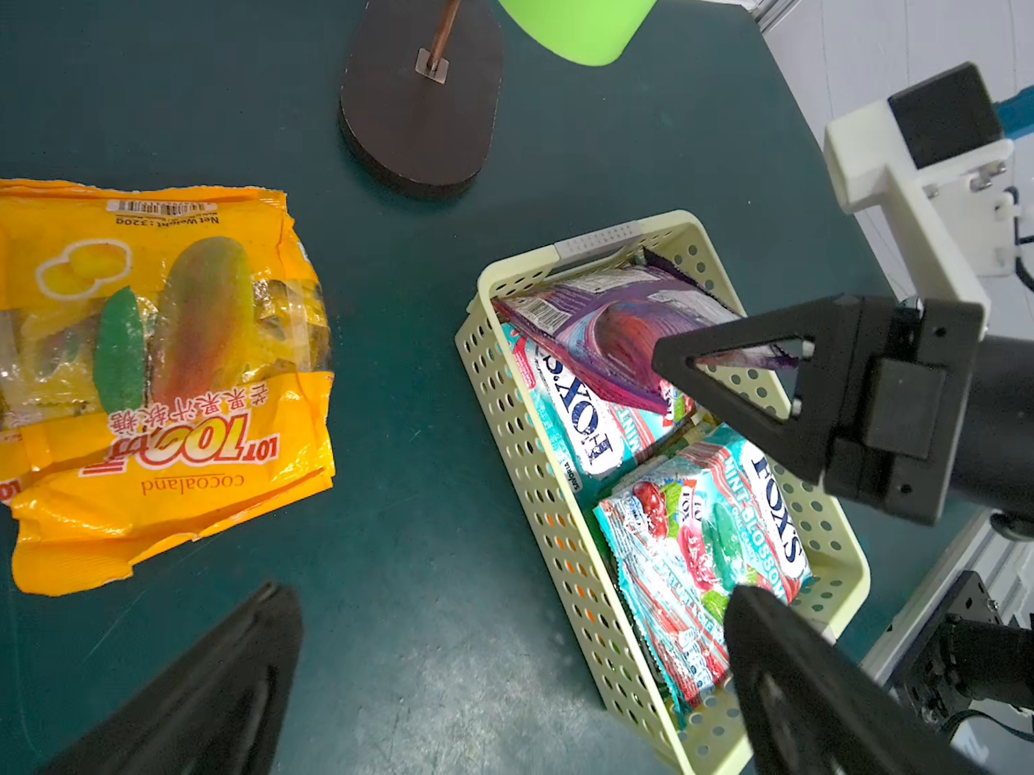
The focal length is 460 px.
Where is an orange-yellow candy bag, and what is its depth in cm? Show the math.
Pixel: (145, 406)
Edges: (147, 192), (147, 558)
Apparent size = 558 - 192 = 366 px
Real size ≈ 16.3 cm
Depth = focal length · real size / apparent size = 460 · 16.3 / 366 = 20.5 cm
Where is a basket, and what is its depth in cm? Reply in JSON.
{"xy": [719, 748], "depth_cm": 25.4}
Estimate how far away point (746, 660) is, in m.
0.090
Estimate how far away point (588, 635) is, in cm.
29.5
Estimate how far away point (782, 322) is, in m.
0.179
